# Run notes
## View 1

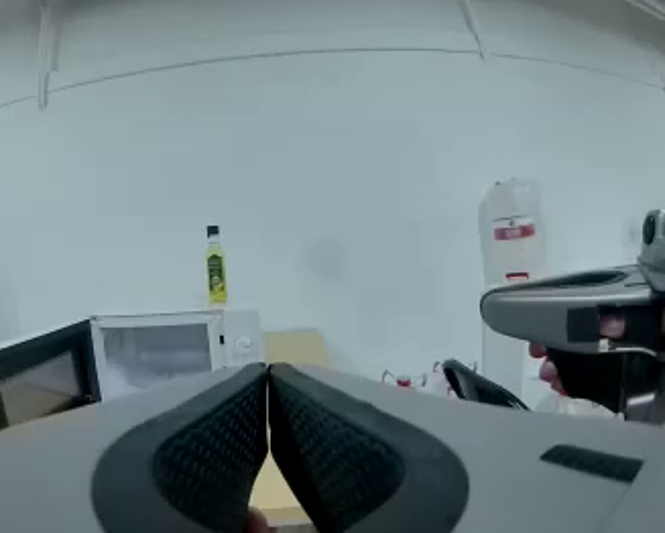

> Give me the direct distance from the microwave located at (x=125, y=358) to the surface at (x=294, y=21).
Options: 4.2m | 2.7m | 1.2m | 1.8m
1.8m
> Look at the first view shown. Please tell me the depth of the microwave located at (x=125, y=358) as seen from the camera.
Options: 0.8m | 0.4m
0.8m
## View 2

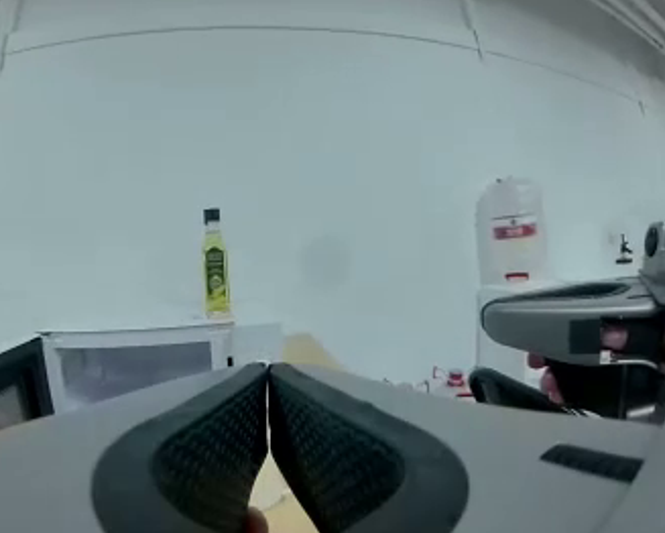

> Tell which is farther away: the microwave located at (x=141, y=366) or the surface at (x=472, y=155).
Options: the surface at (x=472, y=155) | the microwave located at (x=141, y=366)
the surface at (x=472, y=155)
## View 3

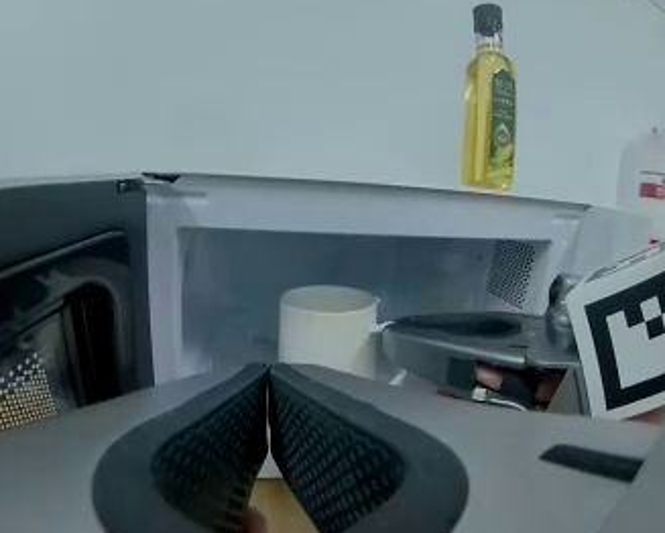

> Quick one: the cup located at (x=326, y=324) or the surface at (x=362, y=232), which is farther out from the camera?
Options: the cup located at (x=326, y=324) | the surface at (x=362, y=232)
the cup located at (x=326, y=324)
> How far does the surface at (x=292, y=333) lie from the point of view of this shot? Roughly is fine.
0.2m
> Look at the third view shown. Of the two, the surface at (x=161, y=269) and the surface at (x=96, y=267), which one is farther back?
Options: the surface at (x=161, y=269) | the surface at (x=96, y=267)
the surface at (x=161, y=269)
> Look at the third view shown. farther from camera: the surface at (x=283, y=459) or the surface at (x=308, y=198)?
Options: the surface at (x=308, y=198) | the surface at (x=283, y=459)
the surface at (x=308, y=198)
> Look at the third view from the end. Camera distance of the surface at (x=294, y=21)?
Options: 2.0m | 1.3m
1.3m
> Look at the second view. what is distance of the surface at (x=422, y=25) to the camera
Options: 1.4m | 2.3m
1.4m
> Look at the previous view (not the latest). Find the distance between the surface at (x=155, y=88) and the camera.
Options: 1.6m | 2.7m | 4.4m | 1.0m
1.0m
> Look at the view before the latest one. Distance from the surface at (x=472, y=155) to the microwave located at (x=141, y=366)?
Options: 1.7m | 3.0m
1.7m
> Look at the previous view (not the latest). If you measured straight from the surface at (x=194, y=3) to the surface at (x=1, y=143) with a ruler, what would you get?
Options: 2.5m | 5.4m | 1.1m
1.1m
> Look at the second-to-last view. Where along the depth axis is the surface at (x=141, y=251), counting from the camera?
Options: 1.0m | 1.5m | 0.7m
1.0m
